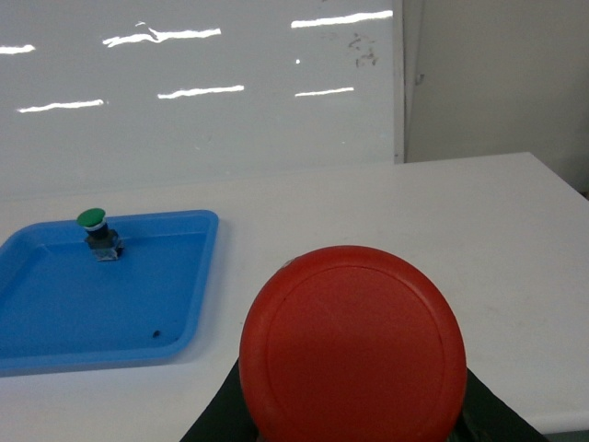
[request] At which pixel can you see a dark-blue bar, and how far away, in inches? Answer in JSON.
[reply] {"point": null, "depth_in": null}
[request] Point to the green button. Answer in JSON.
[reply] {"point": [97, 231]}
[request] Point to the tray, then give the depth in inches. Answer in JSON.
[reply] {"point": [175, 303], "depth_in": 18.8}
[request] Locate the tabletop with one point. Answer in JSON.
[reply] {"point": [386, 222]}
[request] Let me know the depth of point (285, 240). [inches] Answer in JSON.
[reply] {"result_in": 22.3}
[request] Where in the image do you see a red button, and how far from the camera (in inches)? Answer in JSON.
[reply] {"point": [353, 355], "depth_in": 2.5}
